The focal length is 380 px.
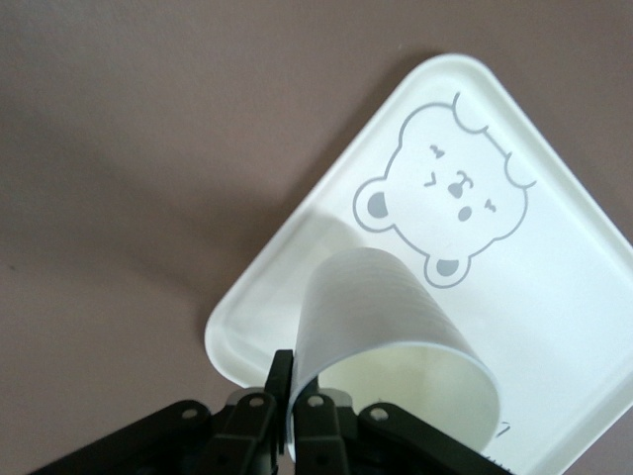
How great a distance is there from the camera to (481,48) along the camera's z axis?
0.681ft

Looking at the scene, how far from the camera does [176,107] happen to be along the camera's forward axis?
0.616 feet

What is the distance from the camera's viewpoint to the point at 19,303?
0.200 m

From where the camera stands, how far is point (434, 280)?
240 mm

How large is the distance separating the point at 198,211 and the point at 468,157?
0.507ft

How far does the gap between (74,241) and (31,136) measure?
5.4cm

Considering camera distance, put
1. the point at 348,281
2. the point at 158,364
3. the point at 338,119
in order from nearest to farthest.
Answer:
the point at 348,281, the point at 338,119, the point at 158,364

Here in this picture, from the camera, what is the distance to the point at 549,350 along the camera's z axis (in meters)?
0.277

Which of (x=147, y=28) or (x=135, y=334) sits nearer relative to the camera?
(x=147, y=28)

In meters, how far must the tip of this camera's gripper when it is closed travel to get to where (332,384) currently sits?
0.025

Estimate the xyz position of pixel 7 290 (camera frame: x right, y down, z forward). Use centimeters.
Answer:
(-16.2, 2.5, 19.7)

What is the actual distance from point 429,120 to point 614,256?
171mm

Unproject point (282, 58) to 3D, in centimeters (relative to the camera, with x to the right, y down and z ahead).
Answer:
(-1.9, -9.1, 19.0)

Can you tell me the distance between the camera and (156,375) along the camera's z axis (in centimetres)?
22.7

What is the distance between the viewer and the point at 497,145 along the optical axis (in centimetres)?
22.1

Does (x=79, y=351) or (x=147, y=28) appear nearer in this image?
(x=147, y=28)

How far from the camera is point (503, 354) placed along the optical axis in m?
0.270

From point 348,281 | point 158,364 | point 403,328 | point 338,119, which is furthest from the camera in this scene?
point 158,364

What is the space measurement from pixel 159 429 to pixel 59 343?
0.148m

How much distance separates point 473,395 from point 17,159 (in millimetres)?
230

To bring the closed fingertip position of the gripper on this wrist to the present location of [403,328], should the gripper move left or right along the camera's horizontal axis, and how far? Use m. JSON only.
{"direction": "right", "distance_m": 0.038}

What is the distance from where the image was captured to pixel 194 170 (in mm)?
198

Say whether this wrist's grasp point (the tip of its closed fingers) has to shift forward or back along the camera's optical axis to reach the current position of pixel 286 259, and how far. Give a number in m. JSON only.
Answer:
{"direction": "forward", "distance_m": 0.052}

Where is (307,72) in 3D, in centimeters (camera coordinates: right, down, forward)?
(-0.6, -8.6, 19.5)

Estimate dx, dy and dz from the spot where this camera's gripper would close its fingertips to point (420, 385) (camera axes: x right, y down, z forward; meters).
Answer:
(0.058, 0.006, 0.016)

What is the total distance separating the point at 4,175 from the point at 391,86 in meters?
0.197
